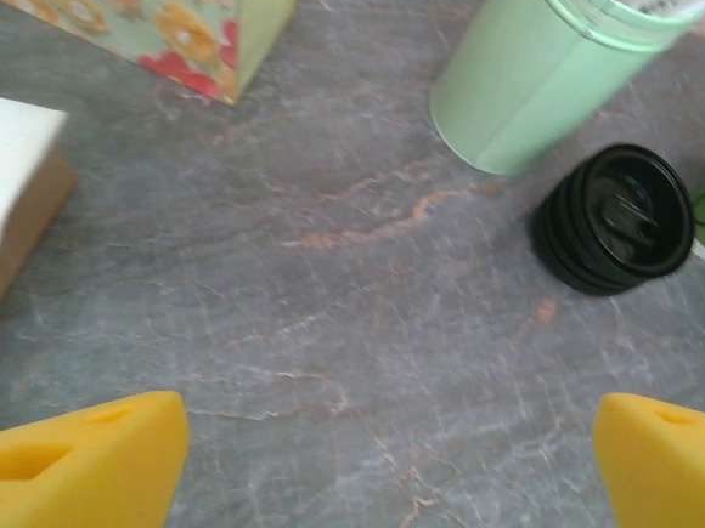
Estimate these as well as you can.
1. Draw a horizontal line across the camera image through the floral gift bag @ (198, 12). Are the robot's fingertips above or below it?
below
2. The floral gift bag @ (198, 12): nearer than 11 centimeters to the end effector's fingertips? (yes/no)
no
